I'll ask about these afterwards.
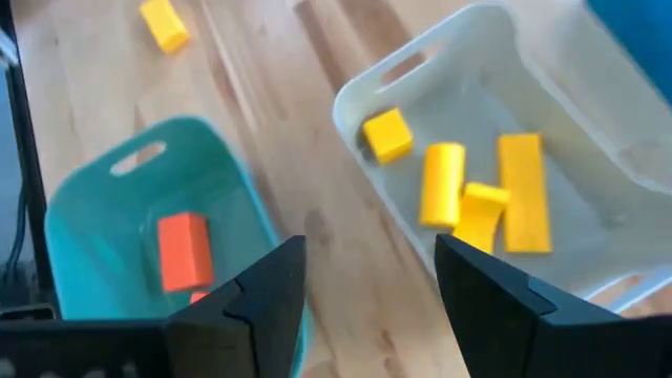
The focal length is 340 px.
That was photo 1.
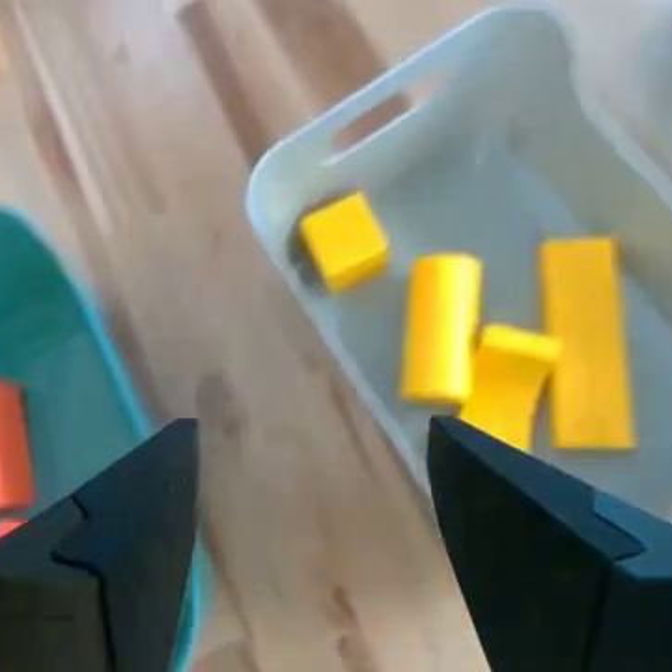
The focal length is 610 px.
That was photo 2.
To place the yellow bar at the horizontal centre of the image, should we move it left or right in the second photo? Left.
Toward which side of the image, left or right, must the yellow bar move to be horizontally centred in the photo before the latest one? Left.
